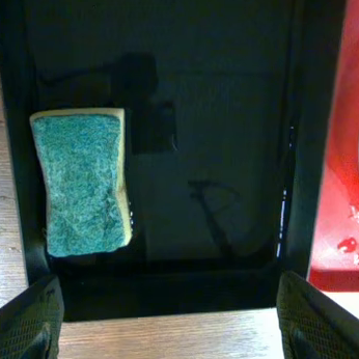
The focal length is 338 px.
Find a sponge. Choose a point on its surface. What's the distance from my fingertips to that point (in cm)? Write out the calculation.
Where the fingertips would meet: at (168, 292), depth: about 9.5 cm
Sponge: at (83, 182), depth: about 20.5 cm
Ahead = object depth - fingertip depth = 20.5 - 9.5 = 11.0 cm
Right of the fingertips: about -5.3 cm
Down from the fingertips: about -2.8 cm
Distance = sqrt(ahead^2 + right^2 + down^2) = sqrt(11.0^2 + (-5.3)^2 + (-2.8)^2) = 12.5 cm
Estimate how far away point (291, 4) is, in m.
0.22
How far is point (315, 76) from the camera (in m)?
0.22
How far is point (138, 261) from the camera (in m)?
0.26
